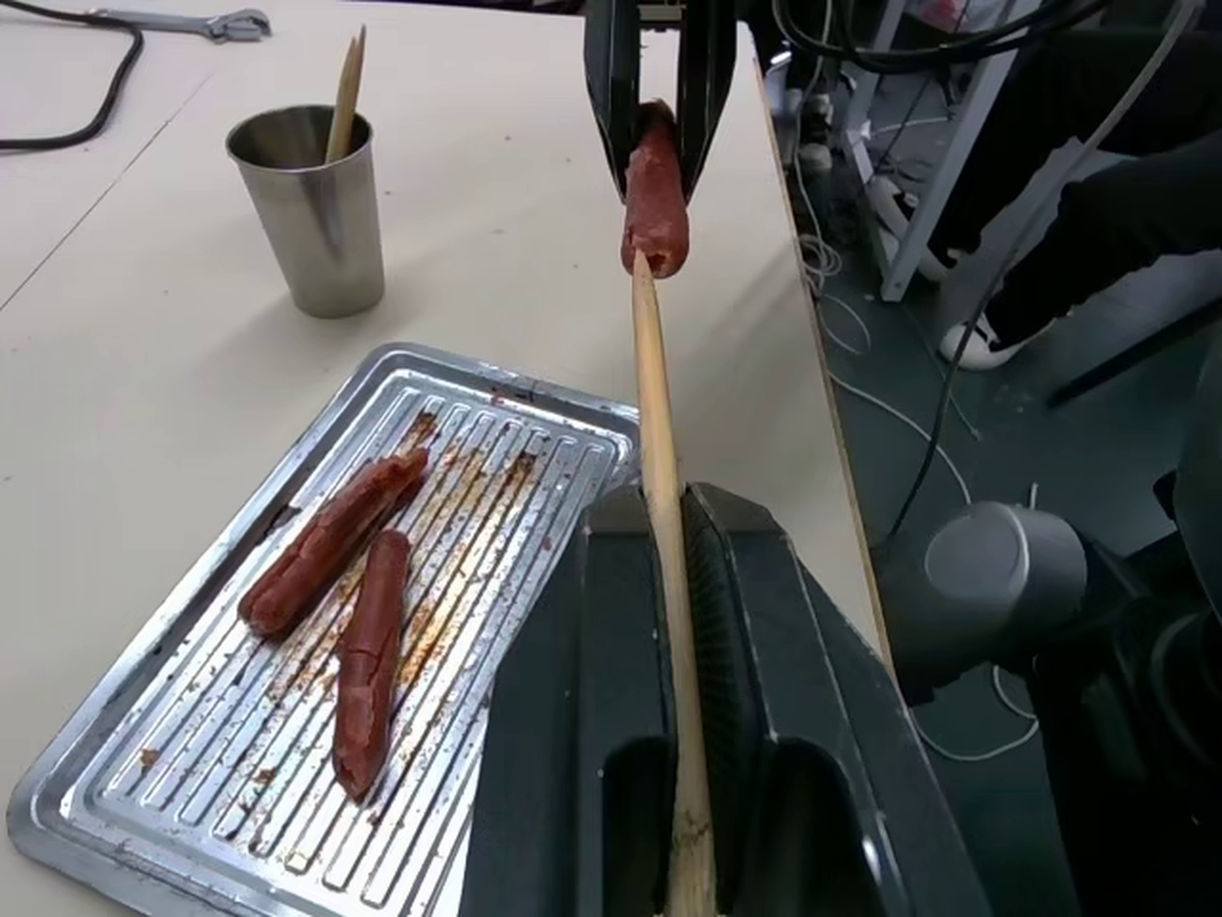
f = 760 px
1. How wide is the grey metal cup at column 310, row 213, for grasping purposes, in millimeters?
55 millimeters or so.
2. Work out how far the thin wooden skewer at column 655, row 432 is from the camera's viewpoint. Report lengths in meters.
Roughly 0.111 meters.
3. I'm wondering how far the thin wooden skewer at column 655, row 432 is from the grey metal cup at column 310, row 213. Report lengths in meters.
0.290 meters or so.
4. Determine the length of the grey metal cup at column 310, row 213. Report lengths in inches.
I'd guess 3.8 inches.
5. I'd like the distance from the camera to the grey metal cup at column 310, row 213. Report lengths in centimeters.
About 33.9 centimeters.
